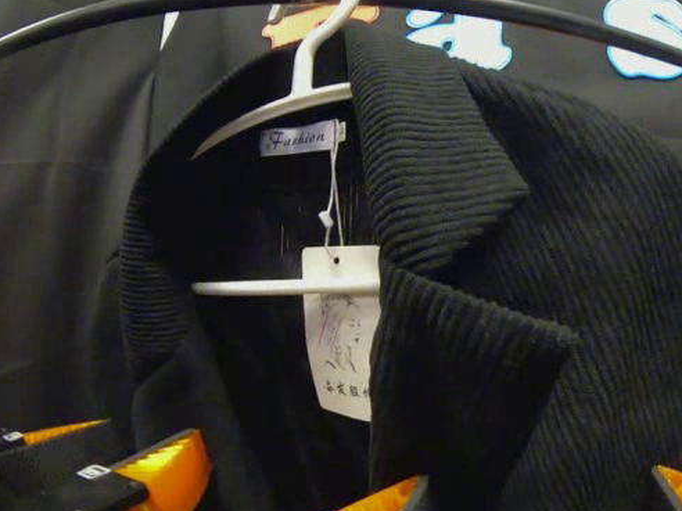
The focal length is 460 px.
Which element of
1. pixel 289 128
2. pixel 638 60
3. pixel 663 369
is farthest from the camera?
pixel 638 60

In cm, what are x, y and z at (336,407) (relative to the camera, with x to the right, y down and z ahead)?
(-0.9, 10.0, 24.9)

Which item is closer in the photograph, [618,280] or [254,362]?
[618,280]

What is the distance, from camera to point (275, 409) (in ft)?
0.913

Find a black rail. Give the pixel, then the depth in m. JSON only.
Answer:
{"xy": [530, 18], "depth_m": 0.238}

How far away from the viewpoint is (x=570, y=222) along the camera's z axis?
138 mm

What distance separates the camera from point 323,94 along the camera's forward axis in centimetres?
21.7

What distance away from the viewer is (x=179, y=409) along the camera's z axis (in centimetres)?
25.2

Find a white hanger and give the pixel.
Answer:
(291,104)

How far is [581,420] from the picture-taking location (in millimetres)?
128

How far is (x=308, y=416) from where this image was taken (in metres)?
0.270

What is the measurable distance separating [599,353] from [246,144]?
0.741 ft

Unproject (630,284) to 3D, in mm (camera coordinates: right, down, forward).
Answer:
(97, 11, 126)

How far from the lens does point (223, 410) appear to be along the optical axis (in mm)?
268

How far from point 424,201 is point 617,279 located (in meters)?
0.074

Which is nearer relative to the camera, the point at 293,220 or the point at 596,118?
the point at 596,118

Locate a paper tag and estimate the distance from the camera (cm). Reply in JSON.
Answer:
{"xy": [343, 331], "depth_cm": 23.1}

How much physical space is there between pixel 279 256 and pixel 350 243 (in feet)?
0.169

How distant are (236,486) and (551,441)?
0.712ft

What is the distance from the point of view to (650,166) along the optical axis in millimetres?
128

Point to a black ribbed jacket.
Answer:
[584, 344]
